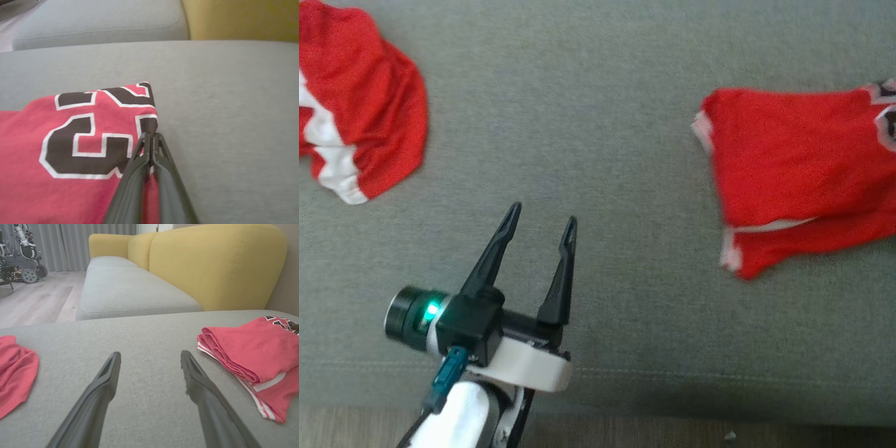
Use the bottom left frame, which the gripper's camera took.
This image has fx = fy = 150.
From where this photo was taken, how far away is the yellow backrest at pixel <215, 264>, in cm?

67.4cm

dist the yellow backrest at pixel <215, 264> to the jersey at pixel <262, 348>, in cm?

55.2cm

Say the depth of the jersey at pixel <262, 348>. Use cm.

24.8cm

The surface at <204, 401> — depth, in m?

0.072m

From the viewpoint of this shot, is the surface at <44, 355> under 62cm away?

Yes

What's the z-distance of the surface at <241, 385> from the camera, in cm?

23.6cm

